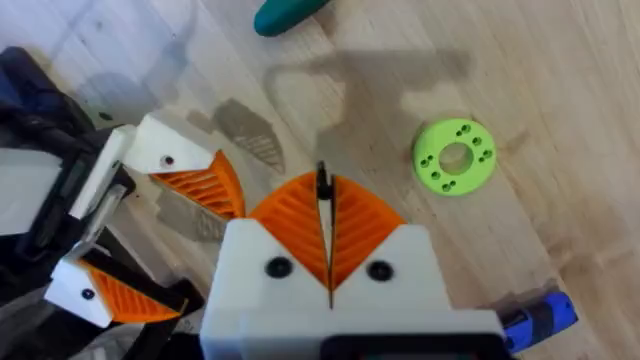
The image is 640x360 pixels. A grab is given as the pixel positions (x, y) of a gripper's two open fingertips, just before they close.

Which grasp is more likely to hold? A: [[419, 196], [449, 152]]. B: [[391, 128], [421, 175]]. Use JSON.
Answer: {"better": "A", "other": "finger_hits_object"}

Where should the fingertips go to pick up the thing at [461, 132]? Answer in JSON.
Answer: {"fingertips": [[452, 153], [483, 116]]}

